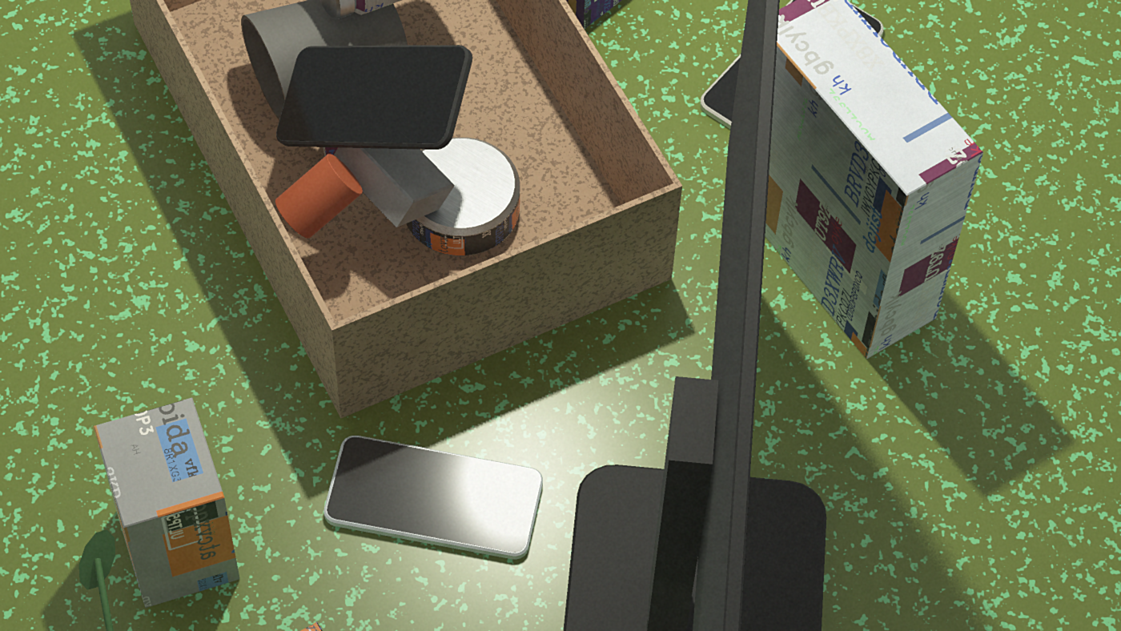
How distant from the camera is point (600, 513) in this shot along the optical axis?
176.8 cm

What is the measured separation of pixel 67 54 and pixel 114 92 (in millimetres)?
51

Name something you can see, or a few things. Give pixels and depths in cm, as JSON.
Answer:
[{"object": "cylinder", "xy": [319, 196], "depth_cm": 179.6}, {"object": "box", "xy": [168, 501], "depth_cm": 164.1}]

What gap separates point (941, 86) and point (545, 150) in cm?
30.5

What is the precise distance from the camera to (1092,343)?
1857 millimetres

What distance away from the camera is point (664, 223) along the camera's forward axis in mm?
1806

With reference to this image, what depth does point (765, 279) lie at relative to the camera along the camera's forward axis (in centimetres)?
187.8

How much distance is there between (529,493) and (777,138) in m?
0.297

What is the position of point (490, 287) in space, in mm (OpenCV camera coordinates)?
(-47, -19, 1763)

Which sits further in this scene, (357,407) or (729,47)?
(729,47)

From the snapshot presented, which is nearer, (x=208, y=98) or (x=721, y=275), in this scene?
(x=721, y=275)

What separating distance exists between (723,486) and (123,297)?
65.8 centimetres

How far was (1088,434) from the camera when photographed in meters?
1.819

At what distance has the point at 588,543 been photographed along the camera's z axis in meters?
1.756

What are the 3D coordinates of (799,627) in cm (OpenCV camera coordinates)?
(15.8, 20.6, 172.8)

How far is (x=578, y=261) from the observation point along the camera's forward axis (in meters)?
1.791

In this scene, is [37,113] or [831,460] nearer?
[831,460]

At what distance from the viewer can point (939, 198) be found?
1.701 metres
